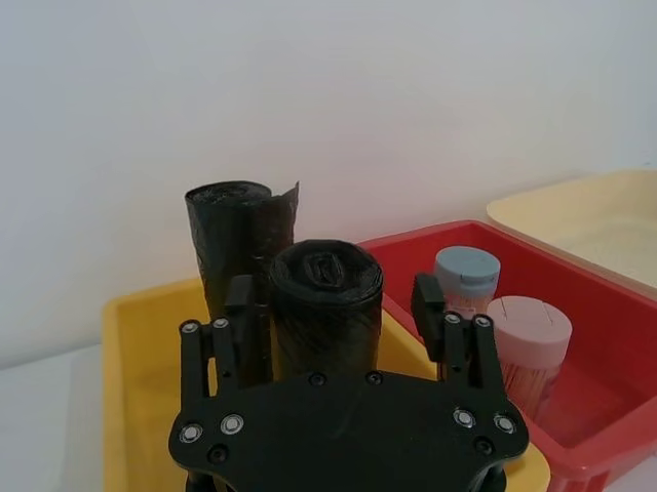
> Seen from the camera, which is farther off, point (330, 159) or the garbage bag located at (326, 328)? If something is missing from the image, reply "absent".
point (330, 159)
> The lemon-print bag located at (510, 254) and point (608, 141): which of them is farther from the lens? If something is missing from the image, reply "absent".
absent
